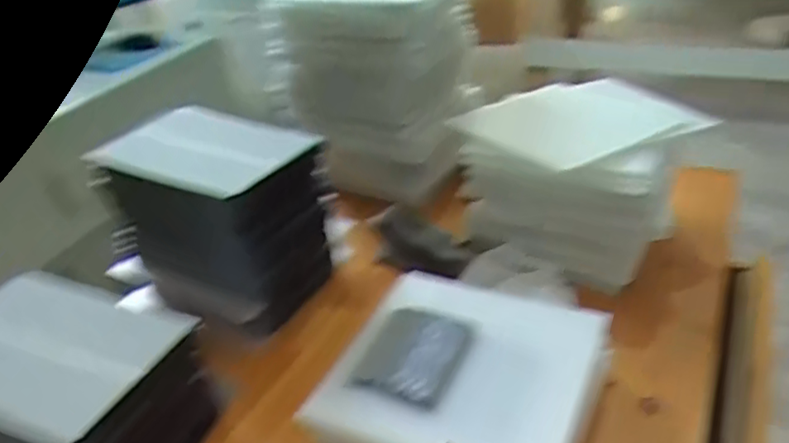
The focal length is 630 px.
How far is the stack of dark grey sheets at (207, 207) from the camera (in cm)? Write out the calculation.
Edge pixels: (84, 157), (315, 157)
Real span ≈ 20.6 cm
Span in pixels = 315 − 84 = 231 px
Distance from the camera = focal length × real span ÷ span in pixels = 630 × 20.6 ÷ 231 = 56.2 cm
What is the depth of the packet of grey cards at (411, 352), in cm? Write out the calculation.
Edge pixels: (433, 312), (390, 397)
Real span ≈ 6.6 cm
Span in pixels = √((433 − 390)² + (397 − 312)²) = 95 px
Distance from the camera = focal length × real span ÷ span in pixels = 630 × 6.6 ÷ 95 = 43.8 cm
